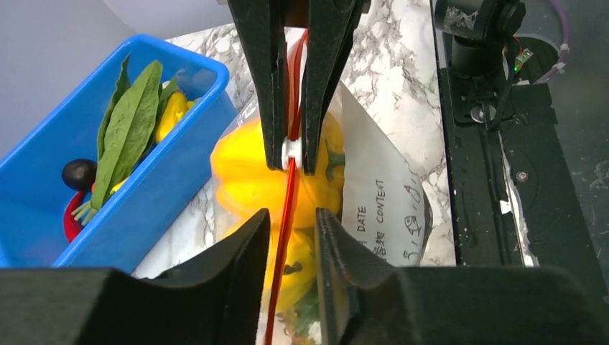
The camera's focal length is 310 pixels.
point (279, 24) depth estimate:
12 centimeters.
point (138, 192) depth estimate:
41 centimeters.
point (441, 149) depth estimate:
41 centimeters.
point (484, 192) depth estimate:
37 centimeters.
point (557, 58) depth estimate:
42 centimeters.
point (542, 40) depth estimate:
44 centimeters.
